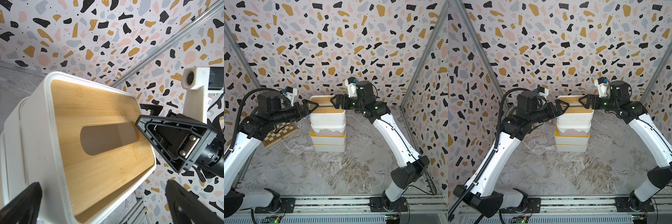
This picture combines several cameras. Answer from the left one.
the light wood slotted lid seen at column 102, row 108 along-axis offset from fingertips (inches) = 3.2
